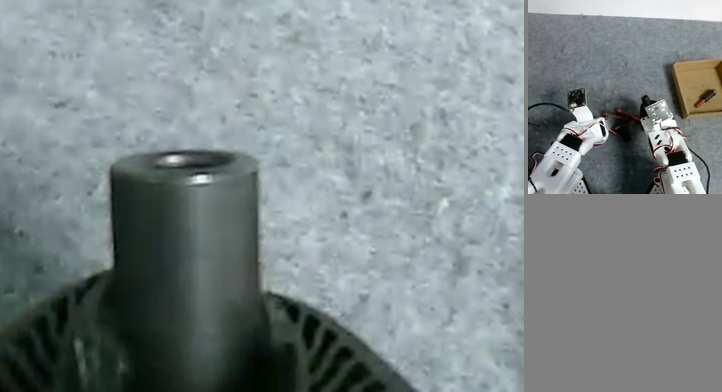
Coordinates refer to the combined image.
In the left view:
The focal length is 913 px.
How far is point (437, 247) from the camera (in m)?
0.223
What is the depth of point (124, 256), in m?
0.114
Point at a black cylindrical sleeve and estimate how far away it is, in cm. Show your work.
Location: (181, 256)
Opposite edges: (111, 310), (265, 298)
Span in pixels = √((265 - 111)² + (310 - 298)²) = 154 px
Physical span ≈ 2.0 cm
Distance = focal length × physical span / span in pixels = 913 × 2.0 / 154 = 11.9 cm
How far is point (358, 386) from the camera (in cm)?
10.5
